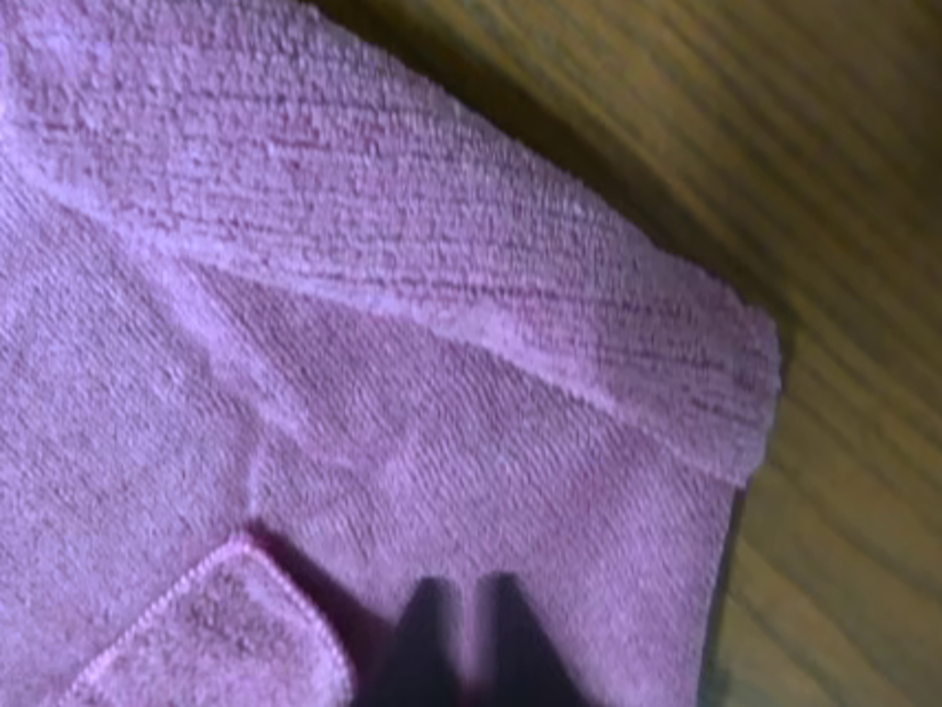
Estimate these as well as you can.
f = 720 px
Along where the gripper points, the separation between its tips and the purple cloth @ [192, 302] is nine centimetres.
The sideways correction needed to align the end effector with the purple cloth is six centimetres to the left.
